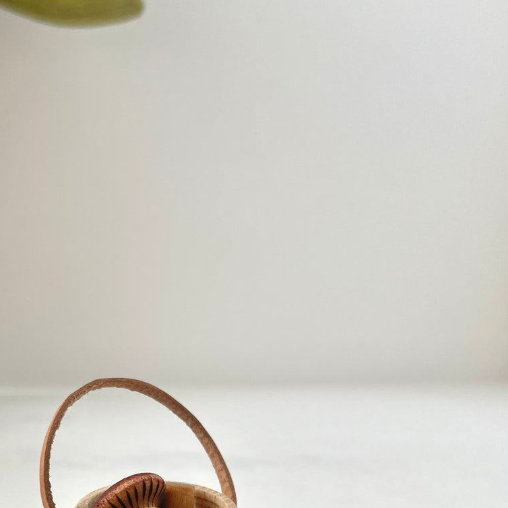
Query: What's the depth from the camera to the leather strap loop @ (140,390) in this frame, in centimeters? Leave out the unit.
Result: 31.4
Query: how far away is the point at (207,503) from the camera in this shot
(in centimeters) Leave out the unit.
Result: 31.6
